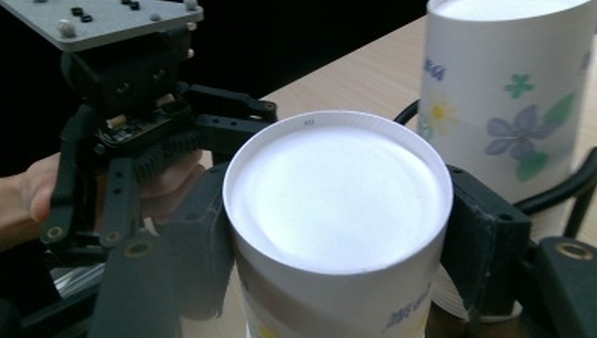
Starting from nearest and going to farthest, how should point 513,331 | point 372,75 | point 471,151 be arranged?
point 471,151
point 513,331
point 372,75

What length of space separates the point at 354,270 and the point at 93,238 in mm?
117

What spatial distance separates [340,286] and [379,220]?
1.9 cm

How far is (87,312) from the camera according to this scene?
6.8 centimetres

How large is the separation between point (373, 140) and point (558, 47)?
7.1 cm

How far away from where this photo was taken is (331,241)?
73mm

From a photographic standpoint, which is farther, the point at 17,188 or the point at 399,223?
the point at 17,188

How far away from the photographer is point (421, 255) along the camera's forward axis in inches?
2.69

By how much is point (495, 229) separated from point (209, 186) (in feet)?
0.221

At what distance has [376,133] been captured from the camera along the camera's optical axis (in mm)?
93

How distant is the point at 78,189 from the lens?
5.67 inches

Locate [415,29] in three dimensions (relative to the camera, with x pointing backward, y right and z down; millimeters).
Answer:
(-551, 197, -236)

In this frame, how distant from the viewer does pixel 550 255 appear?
6.3cm

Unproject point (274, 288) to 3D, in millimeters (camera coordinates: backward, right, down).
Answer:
(-72, -5, 26)

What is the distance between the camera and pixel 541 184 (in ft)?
0.427

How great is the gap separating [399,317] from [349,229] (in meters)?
0.023

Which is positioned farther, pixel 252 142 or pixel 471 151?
pixel 471 151

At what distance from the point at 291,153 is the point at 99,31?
10.2 centimetres

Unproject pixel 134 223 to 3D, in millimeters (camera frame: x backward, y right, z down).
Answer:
(-141, -69, 23)

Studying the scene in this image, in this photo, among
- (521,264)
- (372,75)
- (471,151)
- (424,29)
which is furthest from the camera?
(424,29)

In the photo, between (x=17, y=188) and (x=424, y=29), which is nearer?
(x=17, y=188)

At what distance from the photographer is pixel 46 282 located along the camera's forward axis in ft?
1.335

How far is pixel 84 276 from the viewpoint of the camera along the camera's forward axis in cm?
122.7
